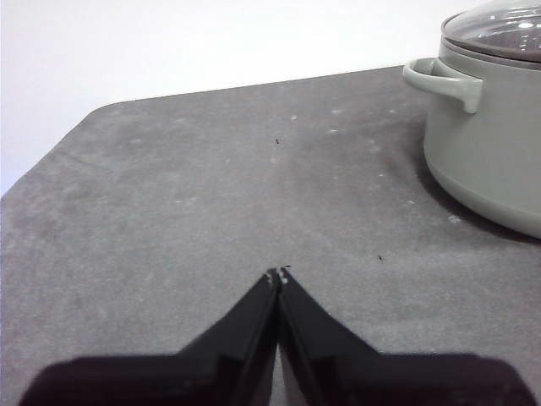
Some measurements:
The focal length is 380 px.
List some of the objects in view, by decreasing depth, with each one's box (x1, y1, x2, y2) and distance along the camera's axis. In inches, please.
1. glass lid: [442, 0, 541, 63]; 14.9 in
2. green pot: [403, 2, 541, 238]; 12.1 in

